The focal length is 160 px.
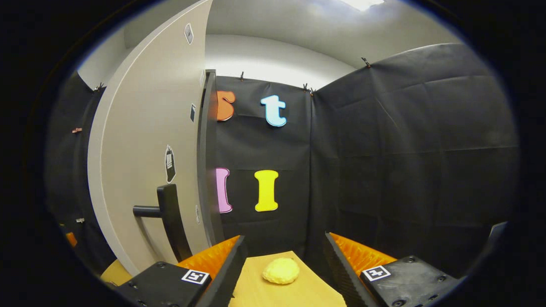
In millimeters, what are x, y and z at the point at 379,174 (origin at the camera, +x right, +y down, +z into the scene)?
(463, 99, 579)

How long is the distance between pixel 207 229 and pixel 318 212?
75.8cm

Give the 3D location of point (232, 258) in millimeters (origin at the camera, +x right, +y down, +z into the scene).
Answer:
(-32, 89, 93)

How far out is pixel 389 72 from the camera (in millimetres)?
514

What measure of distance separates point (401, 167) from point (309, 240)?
82.0 centimetres

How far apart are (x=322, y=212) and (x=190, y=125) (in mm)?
884

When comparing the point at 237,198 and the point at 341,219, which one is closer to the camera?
the point at 341,219

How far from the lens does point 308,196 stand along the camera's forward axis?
1012 millimetres

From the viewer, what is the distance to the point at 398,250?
1.259 ft

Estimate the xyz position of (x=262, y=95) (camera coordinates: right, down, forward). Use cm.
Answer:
(-7.4, -44.0, 100.8)

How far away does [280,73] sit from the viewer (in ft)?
3.718

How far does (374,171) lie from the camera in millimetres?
606

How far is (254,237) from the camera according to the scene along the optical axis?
2.846 feet

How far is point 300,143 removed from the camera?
1.041 meters

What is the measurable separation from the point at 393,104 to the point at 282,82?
0.818 metres

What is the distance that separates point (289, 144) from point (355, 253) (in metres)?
0.946

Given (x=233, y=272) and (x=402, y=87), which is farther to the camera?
(x=402, y=87)

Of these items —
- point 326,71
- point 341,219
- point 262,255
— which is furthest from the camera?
point 326,71

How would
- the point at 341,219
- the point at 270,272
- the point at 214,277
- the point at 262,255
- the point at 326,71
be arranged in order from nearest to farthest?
the point at 214,277 → the point at 270,272 → the point at 341,219 → the point at 262,255 → the point at 326,71

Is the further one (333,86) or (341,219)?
(333,86)

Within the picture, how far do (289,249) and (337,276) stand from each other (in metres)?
1.062

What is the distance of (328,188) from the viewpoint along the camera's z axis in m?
0.861

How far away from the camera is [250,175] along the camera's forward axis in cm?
91.6
